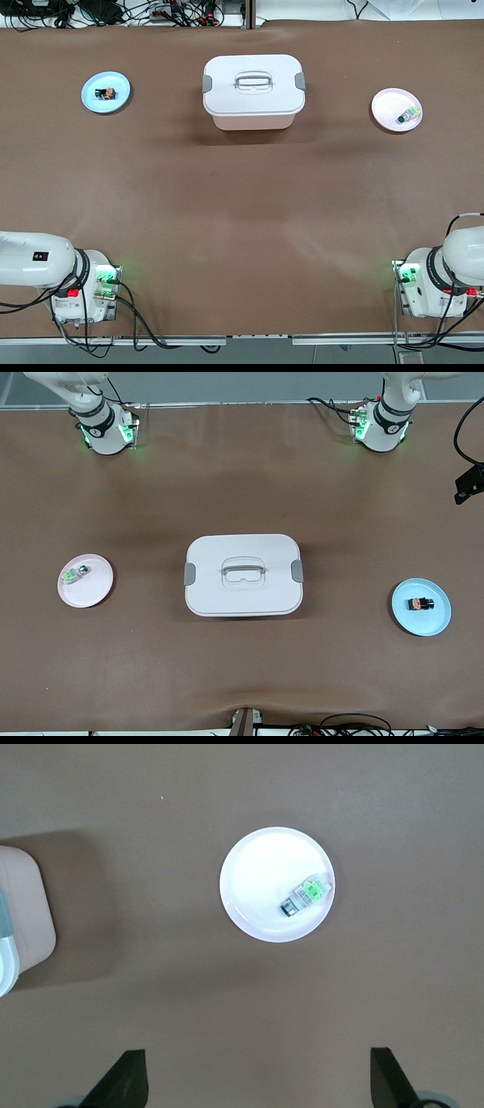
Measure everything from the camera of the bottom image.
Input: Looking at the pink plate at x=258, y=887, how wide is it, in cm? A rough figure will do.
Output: 18 cm.
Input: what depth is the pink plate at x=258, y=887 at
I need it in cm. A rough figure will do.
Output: 62 cm.
